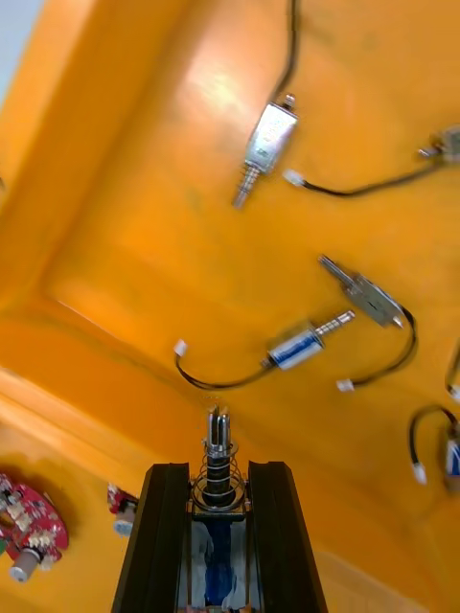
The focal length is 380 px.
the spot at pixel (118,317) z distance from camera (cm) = 23.2
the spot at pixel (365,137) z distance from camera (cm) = 19.0
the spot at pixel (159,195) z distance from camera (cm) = 20.7
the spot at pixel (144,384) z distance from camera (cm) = 22.0
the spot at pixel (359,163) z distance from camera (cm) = 19.4
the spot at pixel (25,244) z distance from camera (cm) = 18.4
